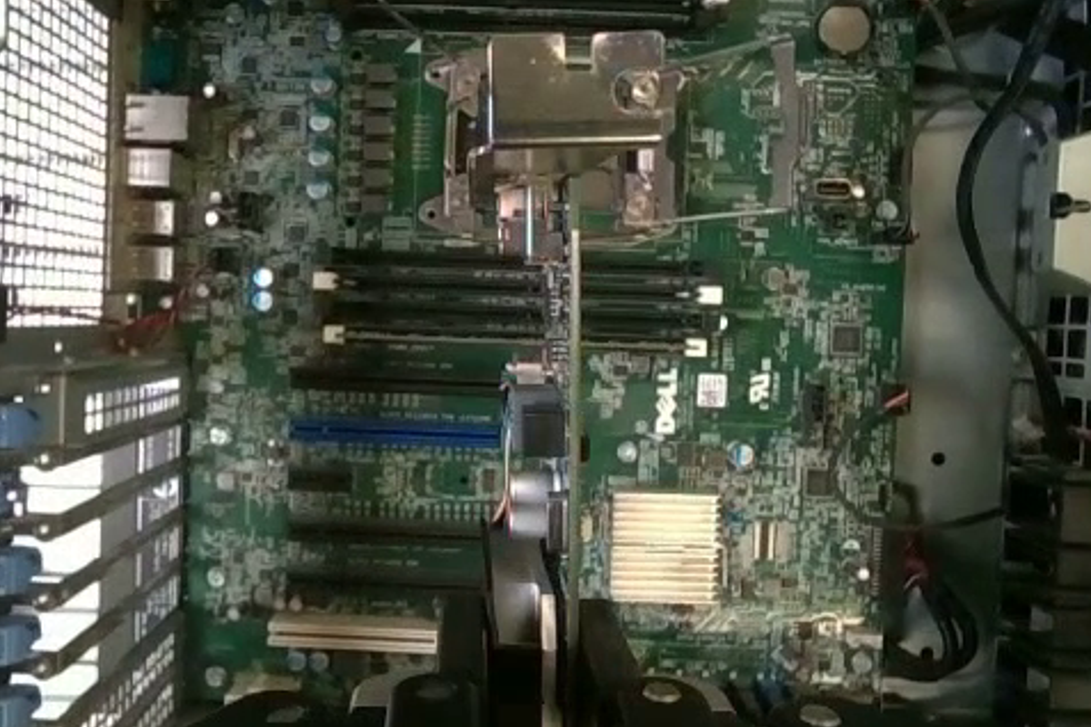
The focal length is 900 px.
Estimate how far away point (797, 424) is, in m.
0.36
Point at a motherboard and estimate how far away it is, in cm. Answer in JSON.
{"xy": [714, 88], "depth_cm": 35.3}
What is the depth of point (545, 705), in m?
0.13
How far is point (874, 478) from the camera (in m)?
0.36
